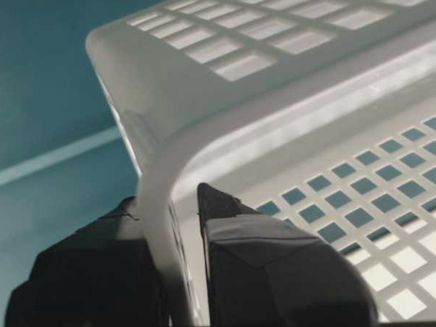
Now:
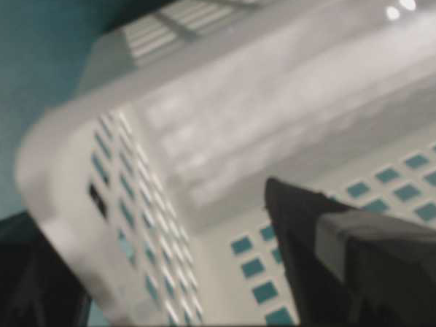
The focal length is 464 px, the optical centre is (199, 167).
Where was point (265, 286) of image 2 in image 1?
[123, 188]
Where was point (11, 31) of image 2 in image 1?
out of view
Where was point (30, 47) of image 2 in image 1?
[1, 60]
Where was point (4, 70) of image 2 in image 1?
out of view
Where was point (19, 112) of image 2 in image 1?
out of view
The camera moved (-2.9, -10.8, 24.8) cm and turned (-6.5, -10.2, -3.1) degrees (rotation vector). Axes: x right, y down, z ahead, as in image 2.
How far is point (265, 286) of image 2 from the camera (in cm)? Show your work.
Match in image 1: (123, 188)
Lens distortion: small
With the camera's turn undone = (123, 188) rotated by (6.5, 10.2, 3.1) degrees = (207, 133)
Parallax in y = 133 − 286 = -153 px
Pixels from centre = 133 − 167 = -34 px
Depth = (focal length × move down − pixels from centre × move ahead) ÷ parallax = (464 × (-10.8) − (-34) × 24.8) ÷ (-153) = (-5011.2 − (-843.2)) ÷ (-153) = -4168 ÷ (-153) = 27.2 cm
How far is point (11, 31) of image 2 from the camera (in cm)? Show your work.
Match in image 1: out of view, so can't triangulate
Depth ≈ 18.9 cm
